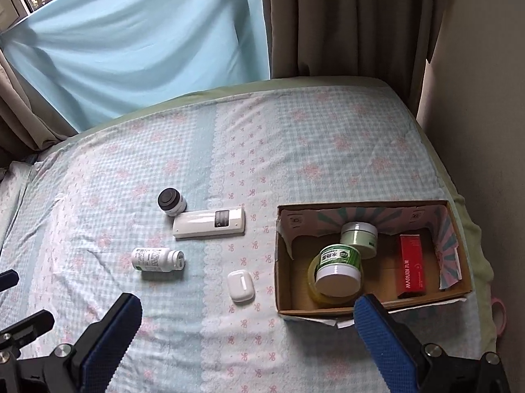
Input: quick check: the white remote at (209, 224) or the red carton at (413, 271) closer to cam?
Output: The red carton
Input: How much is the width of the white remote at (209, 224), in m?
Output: 0.058 m
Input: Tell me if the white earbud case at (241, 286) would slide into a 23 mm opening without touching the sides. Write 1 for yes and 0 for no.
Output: 0
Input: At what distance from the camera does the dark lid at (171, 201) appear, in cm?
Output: 52.3 cm
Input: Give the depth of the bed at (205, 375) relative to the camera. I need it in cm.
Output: 37.9 cm
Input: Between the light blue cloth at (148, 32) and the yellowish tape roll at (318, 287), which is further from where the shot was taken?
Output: The light blue cloth
